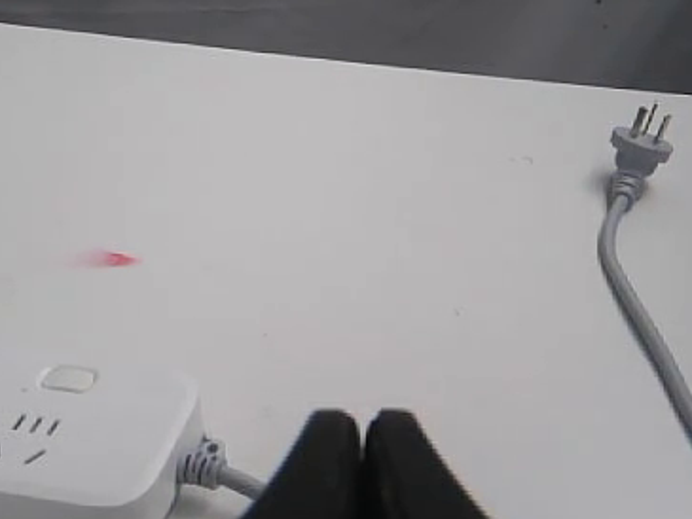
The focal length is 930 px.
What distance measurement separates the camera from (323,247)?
47.9 cm

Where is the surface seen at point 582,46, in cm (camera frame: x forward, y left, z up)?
(119.9, -30.3, 27.3)

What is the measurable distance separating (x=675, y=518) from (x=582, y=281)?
149 mm

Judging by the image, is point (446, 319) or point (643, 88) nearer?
point (446, 319)

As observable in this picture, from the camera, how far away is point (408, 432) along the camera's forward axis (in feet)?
0.353

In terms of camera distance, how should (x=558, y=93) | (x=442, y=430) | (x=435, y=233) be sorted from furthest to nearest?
(x=558, y=93)
(x=435, y=233)
(x=442, y=430)

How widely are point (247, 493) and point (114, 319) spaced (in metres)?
0.130

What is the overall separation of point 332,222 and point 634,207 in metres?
0.170

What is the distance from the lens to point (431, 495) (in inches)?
3.65

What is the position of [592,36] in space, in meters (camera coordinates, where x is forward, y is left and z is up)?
(1.192, -0.313, 0.283)

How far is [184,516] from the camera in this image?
33.1 cm

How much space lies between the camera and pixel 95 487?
29.8 centimetres

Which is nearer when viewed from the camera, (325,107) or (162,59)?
(325,107)

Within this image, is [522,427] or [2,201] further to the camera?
[2,201]

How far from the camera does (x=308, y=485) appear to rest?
0.309 ft

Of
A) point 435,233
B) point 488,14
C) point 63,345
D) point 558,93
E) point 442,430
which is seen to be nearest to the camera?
point 442,430

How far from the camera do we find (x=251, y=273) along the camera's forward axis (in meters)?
0.458

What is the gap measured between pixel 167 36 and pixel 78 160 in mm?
749

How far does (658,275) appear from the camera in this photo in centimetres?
46.8

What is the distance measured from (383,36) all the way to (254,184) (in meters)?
0.741

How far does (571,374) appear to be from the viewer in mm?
403

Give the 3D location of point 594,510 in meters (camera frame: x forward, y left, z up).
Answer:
(0.340, -0.090, -0.091)

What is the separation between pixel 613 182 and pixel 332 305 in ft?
0.636
